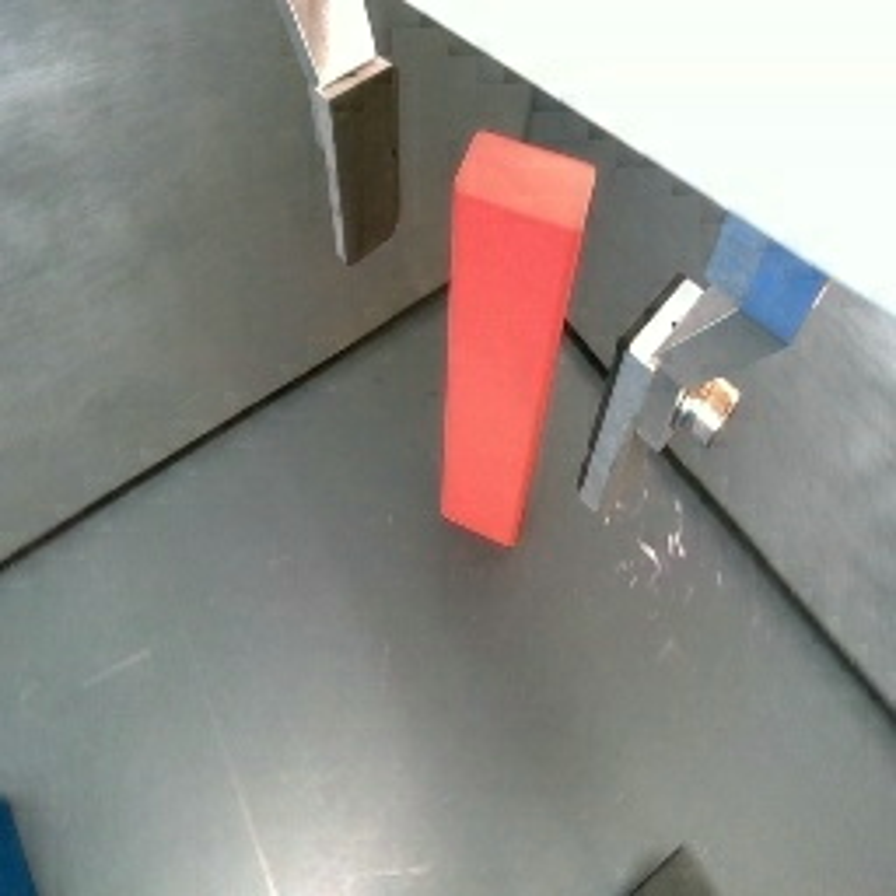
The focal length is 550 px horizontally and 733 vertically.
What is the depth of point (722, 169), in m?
0.072
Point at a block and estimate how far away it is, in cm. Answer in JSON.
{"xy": [519, 211], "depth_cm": 16.2}
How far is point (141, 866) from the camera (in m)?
0.218
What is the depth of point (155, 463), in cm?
30.0
